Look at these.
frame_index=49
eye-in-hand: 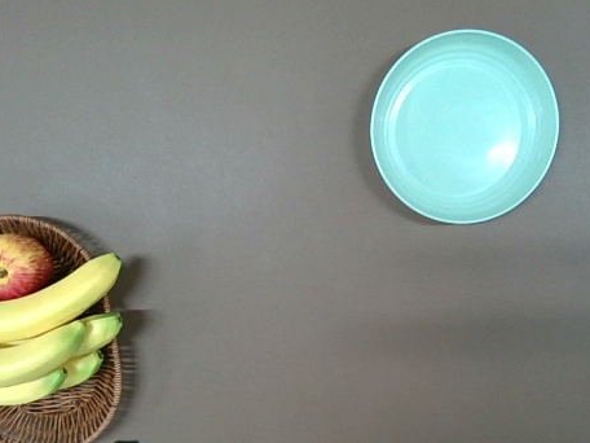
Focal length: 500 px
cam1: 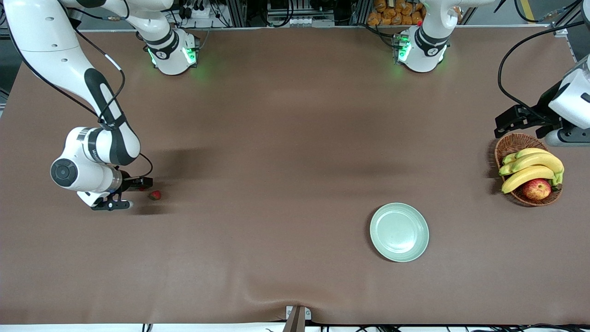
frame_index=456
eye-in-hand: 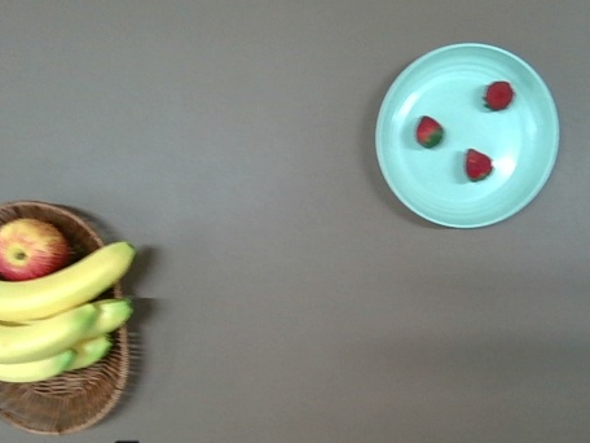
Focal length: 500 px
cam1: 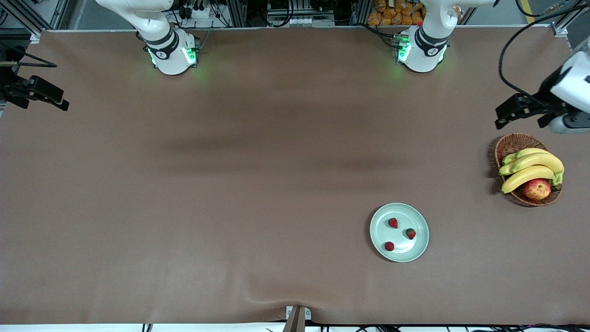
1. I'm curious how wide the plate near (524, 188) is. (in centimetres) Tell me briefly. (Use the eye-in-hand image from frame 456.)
It measures about 20.1 cm.
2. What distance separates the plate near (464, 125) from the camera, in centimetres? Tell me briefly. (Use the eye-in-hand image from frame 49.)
I'd say 54.3 cm.
